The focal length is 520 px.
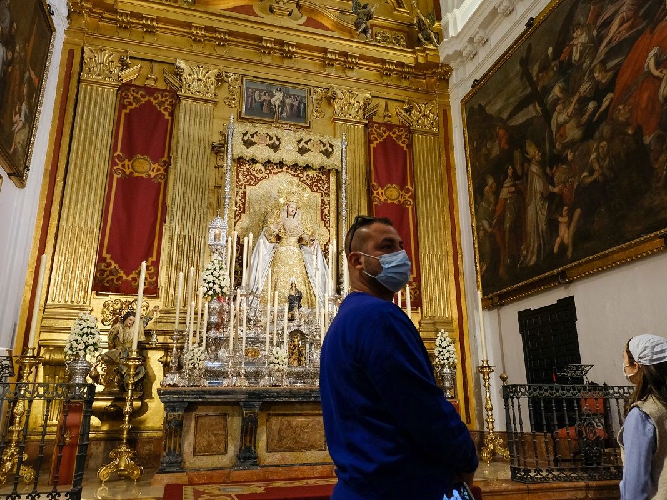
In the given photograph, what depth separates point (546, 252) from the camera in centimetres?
751

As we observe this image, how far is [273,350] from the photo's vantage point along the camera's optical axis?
6.45 meters

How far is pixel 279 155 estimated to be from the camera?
9.27 m

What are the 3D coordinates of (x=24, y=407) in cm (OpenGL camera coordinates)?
(-313, -160, -535)

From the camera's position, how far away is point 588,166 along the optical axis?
22.1ft

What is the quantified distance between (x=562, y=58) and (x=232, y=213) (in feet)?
18.6

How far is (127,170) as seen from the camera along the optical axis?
875 cm

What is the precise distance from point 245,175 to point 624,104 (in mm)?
5957

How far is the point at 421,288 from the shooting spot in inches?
375

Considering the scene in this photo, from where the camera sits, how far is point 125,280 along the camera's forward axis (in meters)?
8.21

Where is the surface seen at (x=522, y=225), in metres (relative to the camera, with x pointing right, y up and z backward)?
(3.00, 0.39, -8.16)

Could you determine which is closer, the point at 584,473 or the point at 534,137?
the point at 584,473

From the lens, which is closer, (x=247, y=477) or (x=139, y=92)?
(x=247, y=477)

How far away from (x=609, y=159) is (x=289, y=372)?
4818 mm

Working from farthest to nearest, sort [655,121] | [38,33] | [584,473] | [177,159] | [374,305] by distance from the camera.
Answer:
[177,159] > [38,33] > [655,121] > [584,473] > [374,305]

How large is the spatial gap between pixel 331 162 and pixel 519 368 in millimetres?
4797

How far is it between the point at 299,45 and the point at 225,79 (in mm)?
1619

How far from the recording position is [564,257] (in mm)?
7102

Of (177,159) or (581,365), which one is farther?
(177,159)

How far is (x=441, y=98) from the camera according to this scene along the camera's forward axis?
10887 millimetres

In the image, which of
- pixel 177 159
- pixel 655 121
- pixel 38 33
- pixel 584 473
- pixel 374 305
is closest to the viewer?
pixel 374 305

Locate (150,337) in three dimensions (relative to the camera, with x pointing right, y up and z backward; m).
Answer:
(-2.76, -1.32, -7.94)

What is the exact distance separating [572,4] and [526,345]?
201 inches
